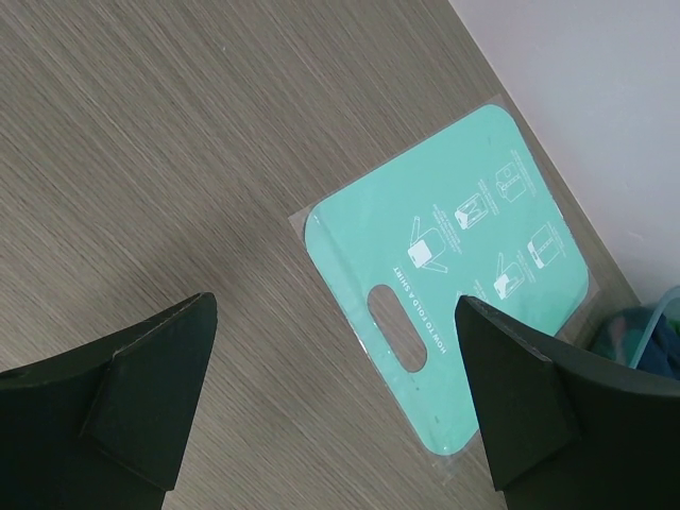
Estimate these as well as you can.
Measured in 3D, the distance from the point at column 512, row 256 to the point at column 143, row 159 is 0.35 m.
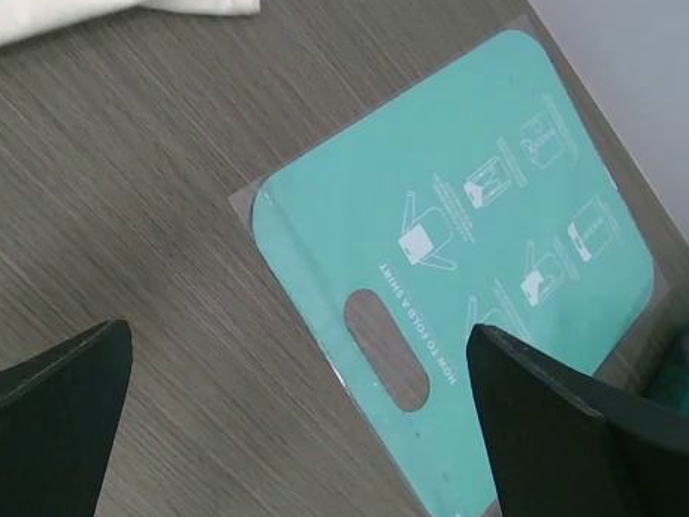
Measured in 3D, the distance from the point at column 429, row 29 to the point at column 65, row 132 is 0.26 m.
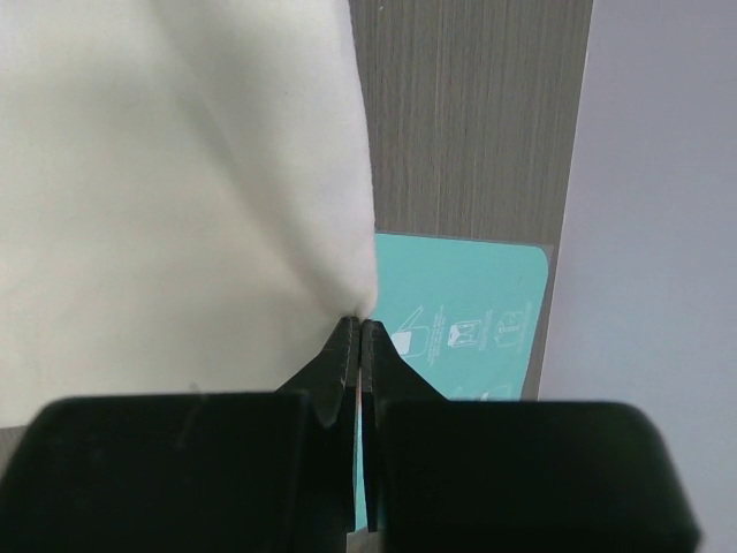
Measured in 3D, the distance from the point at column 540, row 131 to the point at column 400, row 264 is 0.20 m.
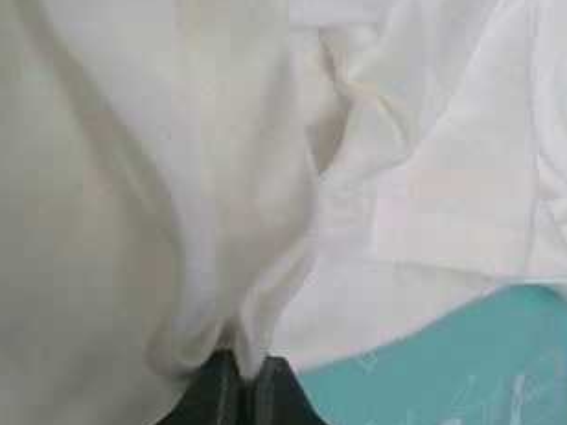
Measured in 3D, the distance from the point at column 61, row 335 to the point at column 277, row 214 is 0.06 m.
